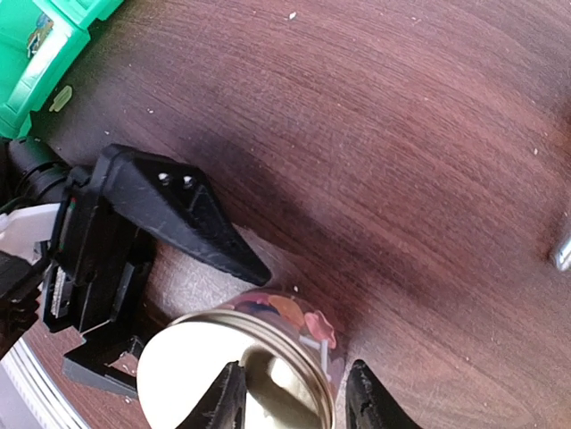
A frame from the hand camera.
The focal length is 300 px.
Relative to my fingers, the lid at pixel (187, 355) is on my left.
